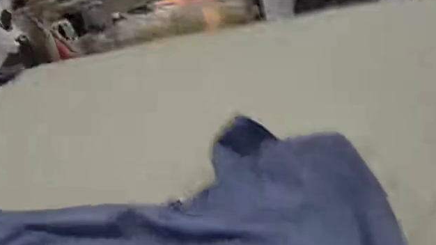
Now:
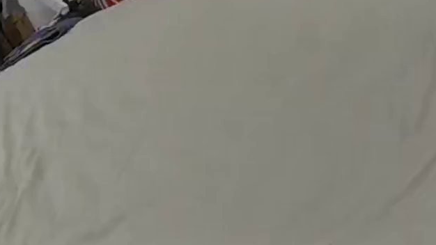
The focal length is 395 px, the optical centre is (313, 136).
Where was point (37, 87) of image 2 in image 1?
out of view
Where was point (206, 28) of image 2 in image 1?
[138, 106]
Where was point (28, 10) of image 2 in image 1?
out of view
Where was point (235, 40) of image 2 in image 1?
[160, 123]
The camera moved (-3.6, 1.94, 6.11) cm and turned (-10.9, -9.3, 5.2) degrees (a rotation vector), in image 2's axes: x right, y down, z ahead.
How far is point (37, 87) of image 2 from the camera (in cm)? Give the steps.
Match in image 1: out of view, so can't triangulate
Depth ≈ 74.0 cm
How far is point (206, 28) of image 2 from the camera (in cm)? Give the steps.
Match in image 1: (138, 106)
Lens distortion: too large to triangulate
Depth ≈ 63.0 cm
